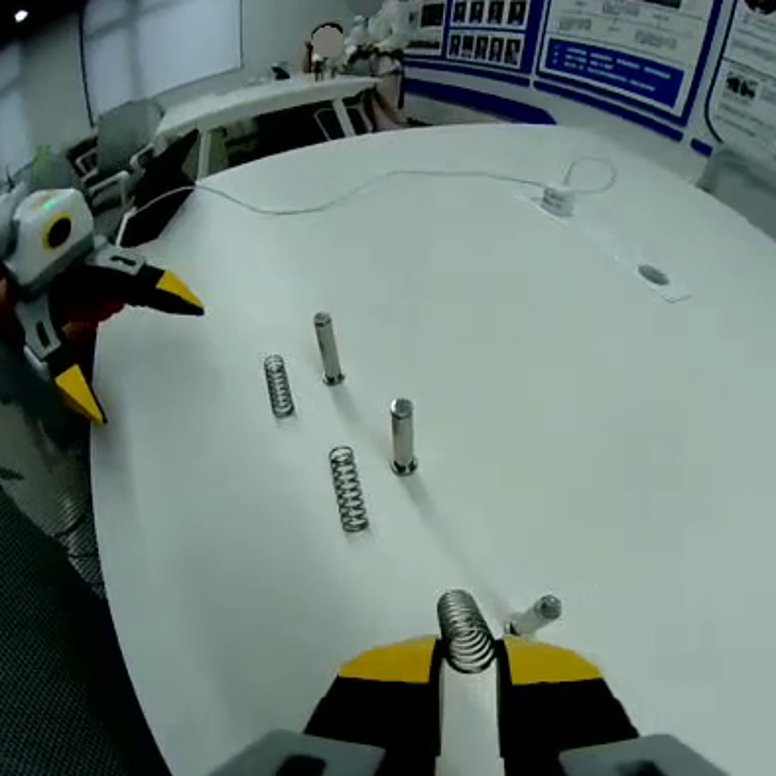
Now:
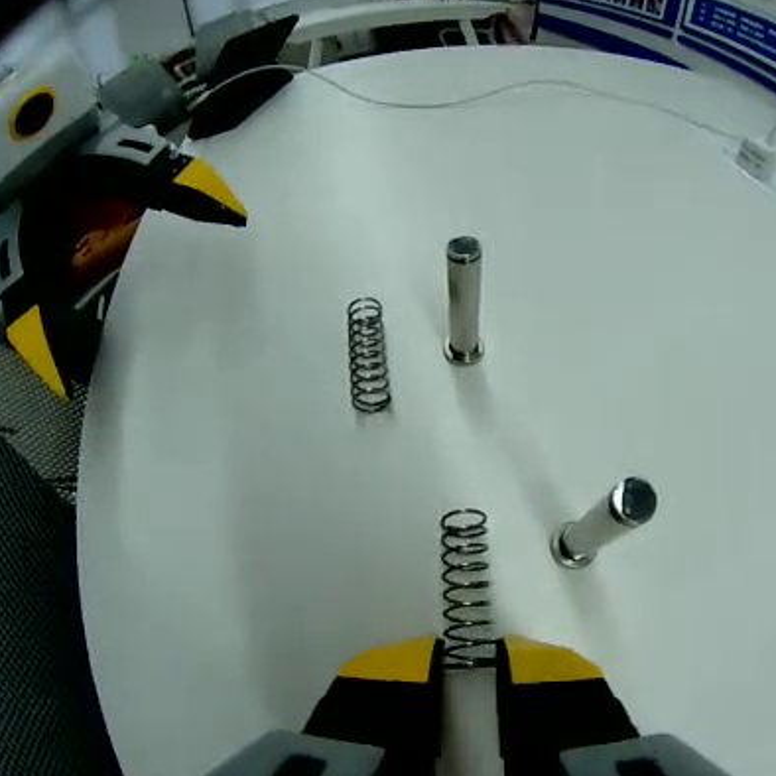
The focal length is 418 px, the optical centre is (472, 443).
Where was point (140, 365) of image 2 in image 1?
[132, 412]
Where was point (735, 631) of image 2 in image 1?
[526, 500]
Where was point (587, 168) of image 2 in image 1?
[415, 244]
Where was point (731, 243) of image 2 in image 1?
[521, 274]
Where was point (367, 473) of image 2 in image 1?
[288, 445]
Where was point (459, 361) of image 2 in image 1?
[333, 380]
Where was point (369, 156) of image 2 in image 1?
[265, 258]
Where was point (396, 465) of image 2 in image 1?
[303, 438]
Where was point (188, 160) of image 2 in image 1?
[161, 272]
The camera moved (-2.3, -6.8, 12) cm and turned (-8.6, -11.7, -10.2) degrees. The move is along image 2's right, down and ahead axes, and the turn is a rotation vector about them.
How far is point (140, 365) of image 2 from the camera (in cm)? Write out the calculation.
Match in image 1: (132, 412)
Lens distortion: too large to triangulate
Depth ~ 17.6 cm
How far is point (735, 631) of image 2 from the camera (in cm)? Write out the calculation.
Match in image 1: (526, 500)
Lens distortion: too large to triangulate
Depth ~ 13.1 cm
